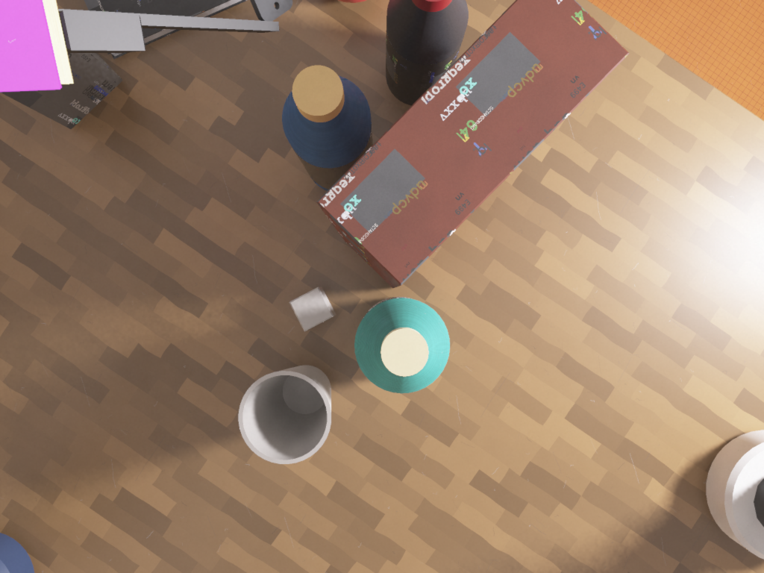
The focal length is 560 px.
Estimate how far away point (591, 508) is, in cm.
50.3
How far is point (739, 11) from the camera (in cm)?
112.5
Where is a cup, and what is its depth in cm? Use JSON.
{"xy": [286, 414], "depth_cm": 48.4}
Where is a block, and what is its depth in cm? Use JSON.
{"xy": [312, 308], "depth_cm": 47.7}
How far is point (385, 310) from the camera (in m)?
0.393
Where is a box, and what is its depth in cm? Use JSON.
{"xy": [468, 133], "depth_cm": 28.7}
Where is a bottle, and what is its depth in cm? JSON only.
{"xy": [401, 345], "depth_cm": 35.5}
